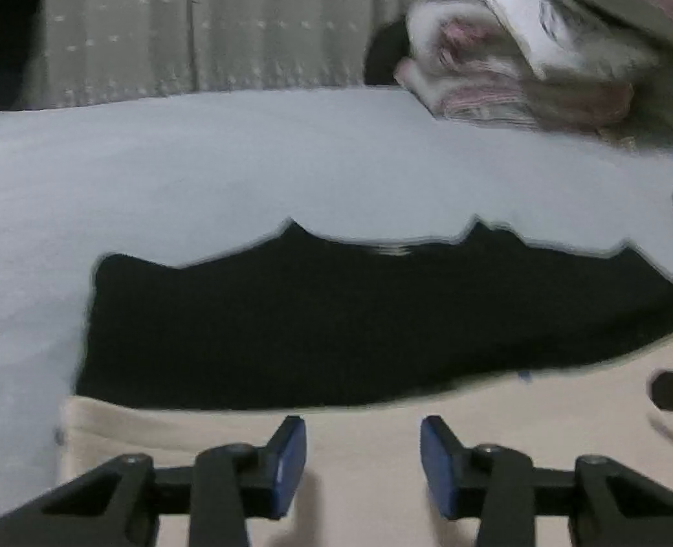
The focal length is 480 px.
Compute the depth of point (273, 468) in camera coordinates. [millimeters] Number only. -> 95
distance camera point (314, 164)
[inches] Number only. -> 23.3
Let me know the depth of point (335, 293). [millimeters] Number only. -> 281
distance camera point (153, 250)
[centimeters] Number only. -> 36.1
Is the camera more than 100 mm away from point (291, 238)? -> yes
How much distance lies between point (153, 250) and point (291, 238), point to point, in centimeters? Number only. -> 11.3
